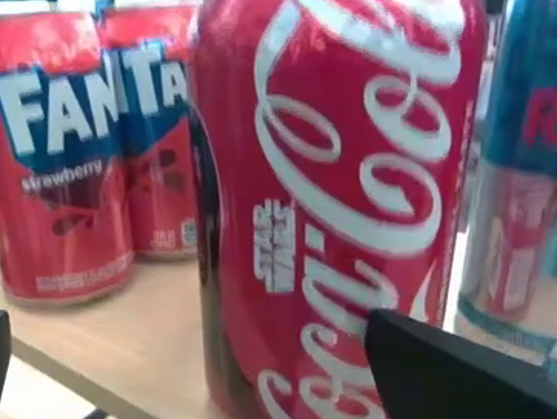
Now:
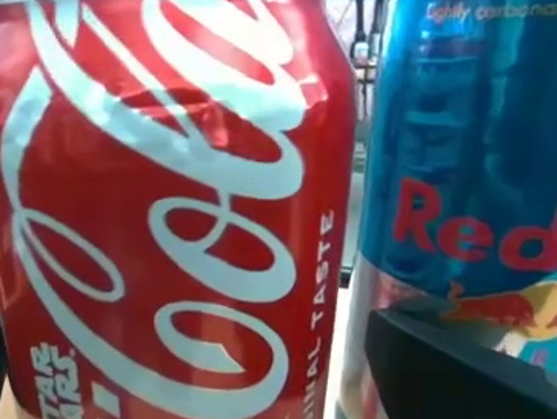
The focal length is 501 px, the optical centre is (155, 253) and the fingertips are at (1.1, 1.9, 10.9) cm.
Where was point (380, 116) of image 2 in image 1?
[504, 58]
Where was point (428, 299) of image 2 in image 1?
[555, 184]
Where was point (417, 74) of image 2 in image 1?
[548, 11]
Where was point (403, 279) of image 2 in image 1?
[533, 173]
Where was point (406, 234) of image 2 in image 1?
[536, 136]
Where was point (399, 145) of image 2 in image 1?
[526, 72]
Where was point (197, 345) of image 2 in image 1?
[386, 191]
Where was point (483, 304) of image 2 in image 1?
out of view
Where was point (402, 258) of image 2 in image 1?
[529, 161]
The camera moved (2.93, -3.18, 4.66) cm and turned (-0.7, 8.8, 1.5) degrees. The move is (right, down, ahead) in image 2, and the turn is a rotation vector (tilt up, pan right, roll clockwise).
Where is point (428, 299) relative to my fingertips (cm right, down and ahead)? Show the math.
Same point in image 1: (555, 184)
Lens distortion: small
With the camera's turn undone = (555, 184) rotated by (0.7, -8.8, -1.5) degrees = (441, 176)
Disparity in y = 176 − 299 = -123 px
Pixels from centre = 176 − 253 = -77 px
Depth = (focal length × move down − pixels from centre × move ahead) ÷ disparity = (501 × (-3.18) − (-77) × 4.66) ÷ (-123) = (-1593.18 − (-358.82)) ÷ (-123) = -1234.36 ÷ (-123) = 10.0 cm
Right of the camera = (x − centre x) × depth ÷ focal length = (428 − 155) × 10.0 ÷ 501 = 5.4 cm
Down from the camera = (y − centre y) × depth ÷ focal length = (299 − 253) × 10.0 ÷ 501 = 0.9 cm
Offset = (right, down, depth) − fingertips = (5.4, 0.9, 10.0) − (1.1, 1.9, 10.9) = (4.3, -1.0, -0.9) cm
Is that point where the fingertips would close? maybe
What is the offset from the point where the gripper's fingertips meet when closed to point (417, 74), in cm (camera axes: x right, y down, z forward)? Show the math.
Same point in image 1: (548, 11)
Lens distortion: small
With the camera's turn undone = (548, 11) rotated by (0.7, -8.8, -1.5) degrees = (432, 19)
Disparity in y = 19 − 74 = -55 px
Pixels from centre = 19 − 253 = -234 px
Depth = (focal length × move down − pixels from centre × move ahead) ÷ disparity = (501 × (-3.18) − (-234) × 4.66) ÷ (-55) = (-1593.18 − (-1090.44)) ÷ (-55) = -502.74 ÷ (-55) = 9.1 cm
Right of the camera = (x − centre x) × depth ÷ focal length = (417 − 155) × 9.1 ÷ 501 = 4.8 cm
Down from the camera = (y − centre y) × depth ÷ focal length = (74 − 253) × 9.1 ÷ 501 = -3.3 cm
Offset = (right, down, depth) − fingertips = (4.8, -3.3, 9.1) − (1.1, 1.9, 10.9) = (3.7, -5.2, -1.8) cm
Is that point where the fingertips would close? no
